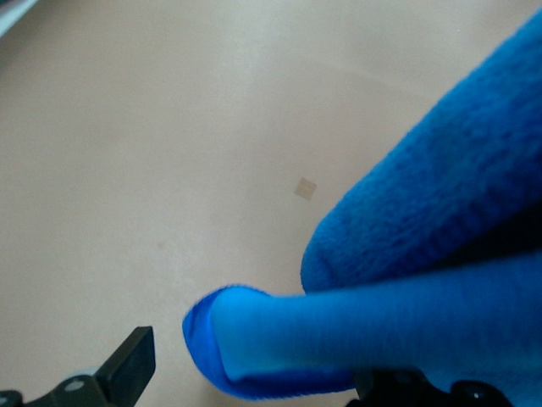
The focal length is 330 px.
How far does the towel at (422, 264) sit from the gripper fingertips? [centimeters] Around 9.5 centimeters to the towel at (422, 264).
